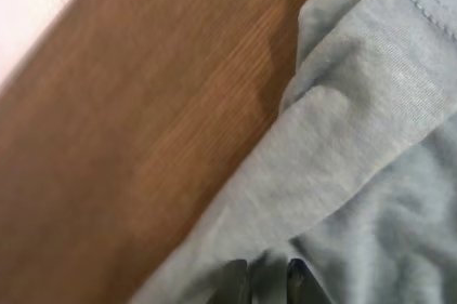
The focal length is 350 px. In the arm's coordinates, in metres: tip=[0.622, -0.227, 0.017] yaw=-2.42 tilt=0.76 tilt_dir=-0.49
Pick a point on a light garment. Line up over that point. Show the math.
Light garment: pixel (426, 177)
Going straight down, the gripper lands at: (275, 275)
Offset right in the picture: about 0.043 m
Offset up in the picture: about 0.026 m
Picture right, in the arm's axes = (cos(yaw), sin(yaw)) = (cos(-2.42), sin(-2.42)) = (-0.751, -0.661)
Picture up, in the arm's axes = (-sin(yaw), cos(yaw)) = (0.661, -0.751)
Move = offset right * picture right + offset up * picture up = 0.043 * (-0.751, -0.661) + 0.026 * (0.661, -0.751) = (-0.015, -0.048) m
New position = tip + move = (0.622, -0.227) + (-0.015, -0.048) = (0.607, -0.275) m
Distance to move = sqrt((-0.015)^2 + (-0.048)^2) = 0.050 m
Lined up before the move (within 0.02 m)? 0.050 >= 0.02, so no
